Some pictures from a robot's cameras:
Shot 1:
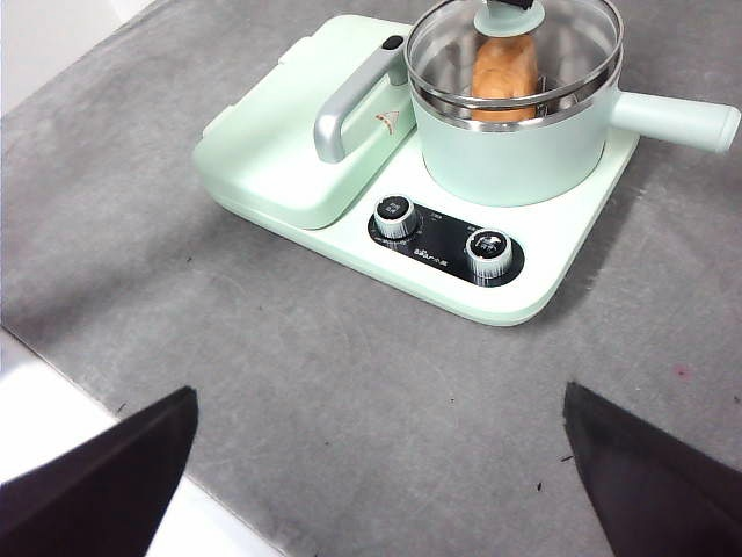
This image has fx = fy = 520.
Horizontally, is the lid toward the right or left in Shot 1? right
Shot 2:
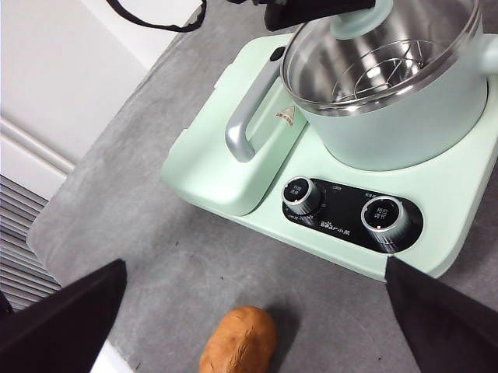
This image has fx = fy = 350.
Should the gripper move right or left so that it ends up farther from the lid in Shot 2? left
